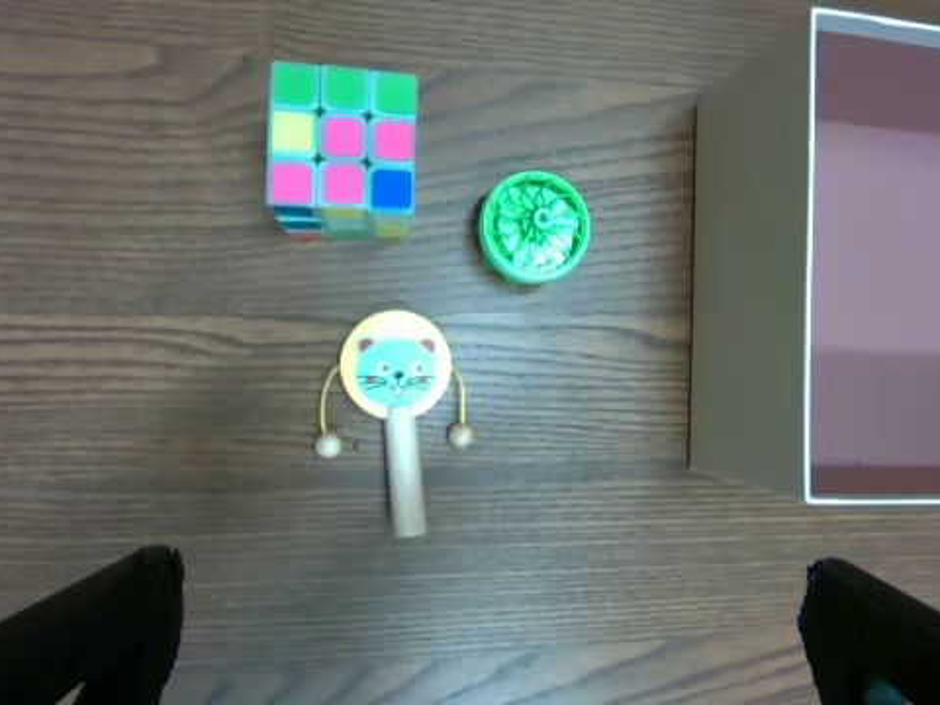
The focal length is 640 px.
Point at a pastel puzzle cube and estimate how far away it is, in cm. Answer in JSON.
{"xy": [343, 110], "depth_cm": 24.7}
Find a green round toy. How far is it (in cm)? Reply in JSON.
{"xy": [535, 214], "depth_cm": 29.4}
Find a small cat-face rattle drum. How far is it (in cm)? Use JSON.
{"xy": [396, 371], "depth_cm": 29.3}
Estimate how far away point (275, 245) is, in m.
0.295
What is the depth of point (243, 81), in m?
0.294
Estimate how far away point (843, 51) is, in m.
0.268
